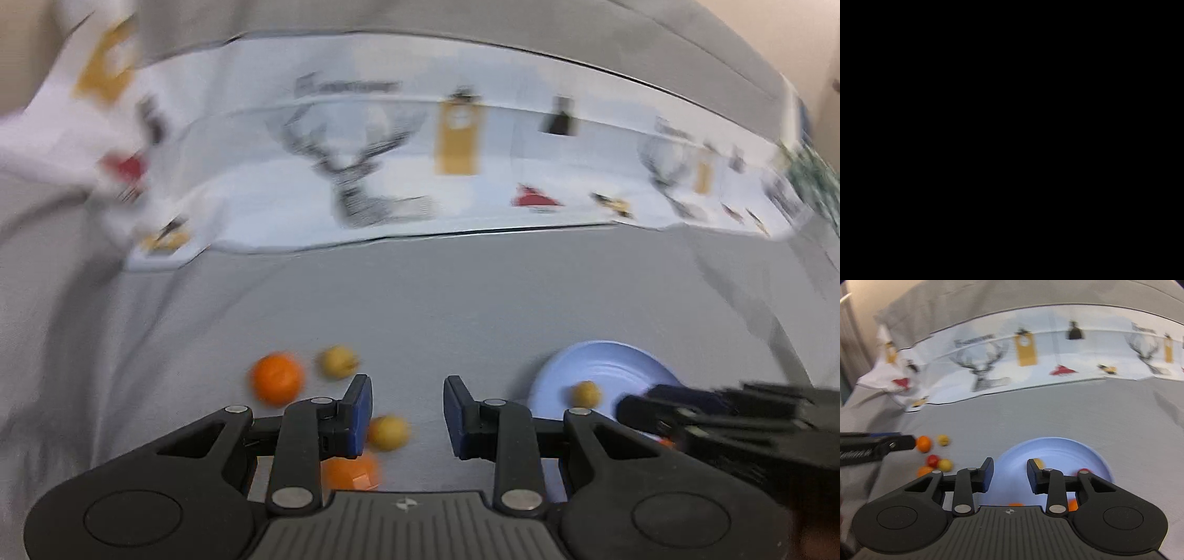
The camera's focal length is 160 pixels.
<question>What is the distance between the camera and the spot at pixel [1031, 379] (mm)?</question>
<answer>around 447 millimetres</answer>
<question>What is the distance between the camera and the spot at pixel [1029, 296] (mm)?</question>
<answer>around 376 millimetres</answer>
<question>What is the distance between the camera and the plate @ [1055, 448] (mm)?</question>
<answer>around 269 millimetres</answer>
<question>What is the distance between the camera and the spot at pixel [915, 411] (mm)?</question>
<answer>around 459 millimetres</answer>
